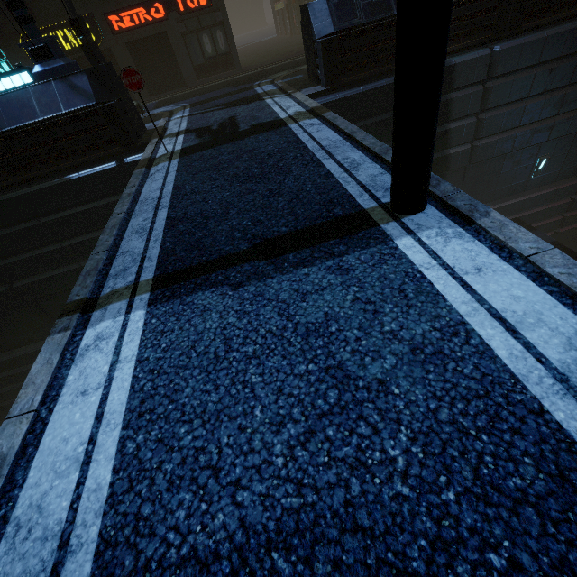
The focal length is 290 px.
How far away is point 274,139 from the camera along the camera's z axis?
6.47m

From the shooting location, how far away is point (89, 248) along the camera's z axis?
10242 millimetres

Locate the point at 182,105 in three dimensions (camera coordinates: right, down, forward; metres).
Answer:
(-4.60, -7.92, 12.52)

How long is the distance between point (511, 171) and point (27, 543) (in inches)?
650

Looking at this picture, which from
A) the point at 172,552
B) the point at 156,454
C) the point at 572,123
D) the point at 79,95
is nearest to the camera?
the point at 172,552

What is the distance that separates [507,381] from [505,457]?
479 millimetres

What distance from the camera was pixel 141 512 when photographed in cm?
177

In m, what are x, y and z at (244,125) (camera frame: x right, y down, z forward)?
(-1.19, -4.44, 7.87)

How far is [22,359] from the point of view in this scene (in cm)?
1288

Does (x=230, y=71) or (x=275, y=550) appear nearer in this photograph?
(x=275, y=550)

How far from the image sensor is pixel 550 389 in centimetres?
178

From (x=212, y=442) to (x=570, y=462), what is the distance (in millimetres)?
2061

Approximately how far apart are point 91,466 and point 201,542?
3.34ft

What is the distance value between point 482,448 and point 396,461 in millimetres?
486

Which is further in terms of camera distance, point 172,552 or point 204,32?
point 204,32

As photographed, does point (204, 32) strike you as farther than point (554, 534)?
Yes

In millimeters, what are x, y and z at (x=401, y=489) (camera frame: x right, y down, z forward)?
(621, 1101, 1583)

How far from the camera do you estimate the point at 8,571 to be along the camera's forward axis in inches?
67.1

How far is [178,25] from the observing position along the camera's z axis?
1520cm

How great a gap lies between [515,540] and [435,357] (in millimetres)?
995

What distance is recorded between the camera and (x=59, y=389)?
2.64 meters

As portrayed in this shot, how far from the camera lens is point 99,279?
385 centimetres

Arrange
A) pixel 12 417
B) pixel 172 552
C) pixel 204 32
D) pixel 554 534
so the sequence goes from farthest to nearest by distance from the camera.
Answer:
pixel 204 32 → pixel 12 417 → pixel 172 552 → pixel 554 534
